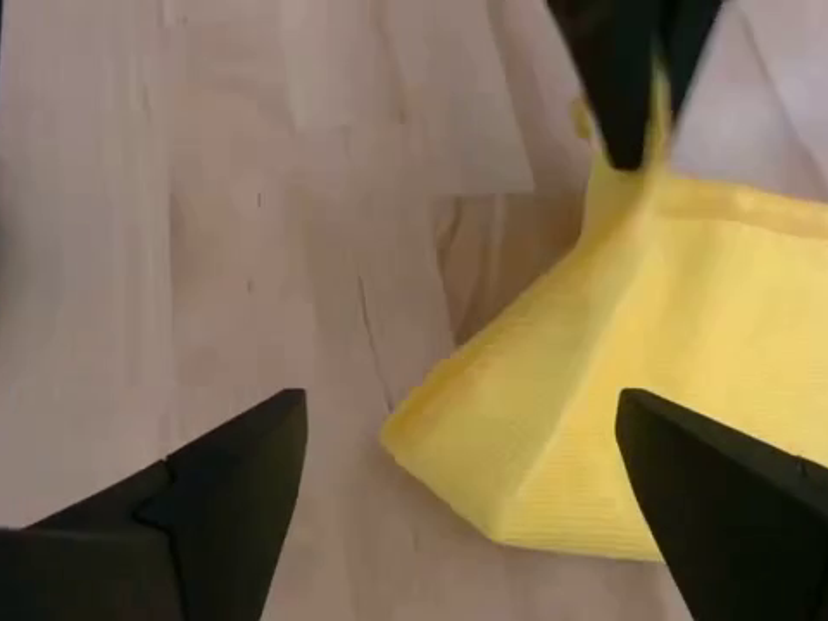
(1) Q: how far are the fingertips from the yellow towel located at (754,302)? (in inches)
Solution: 6.5 in
